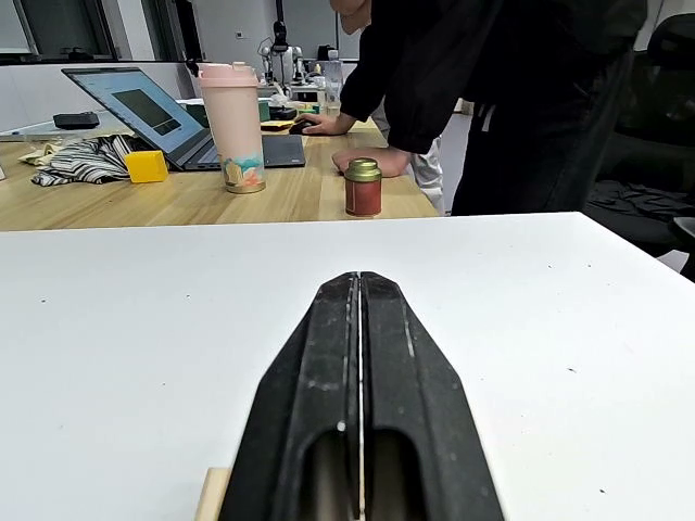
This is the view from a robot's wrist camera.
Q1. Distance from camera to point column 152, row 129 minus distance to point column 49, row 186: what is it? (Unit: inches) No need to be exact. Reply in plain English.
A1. Point column 152, row 129 sits 4 inches further back.

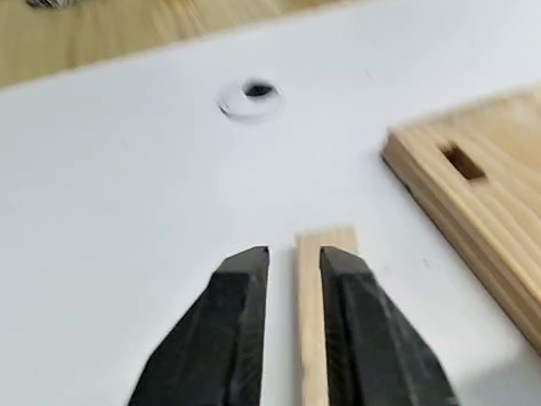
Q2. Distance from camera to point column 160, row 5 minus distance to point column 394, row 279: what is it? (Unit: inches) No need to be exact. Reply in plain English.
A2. Point column 160, row 5 sits 11 inches further back.

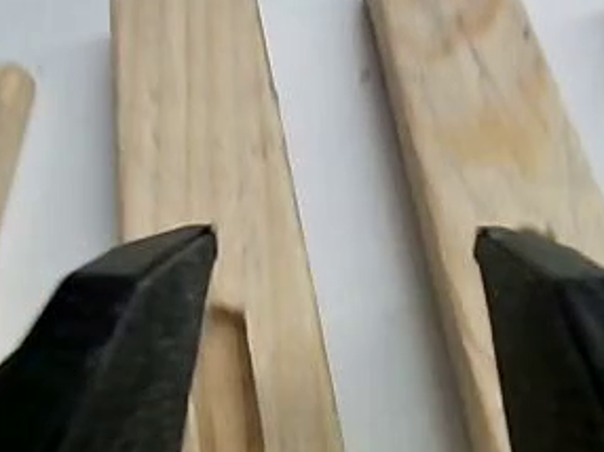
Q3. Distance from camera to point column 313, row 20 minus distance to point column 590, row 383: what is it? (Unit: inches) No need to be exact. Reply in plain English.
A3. Point column 313, row 20 sits 5 inches further back.

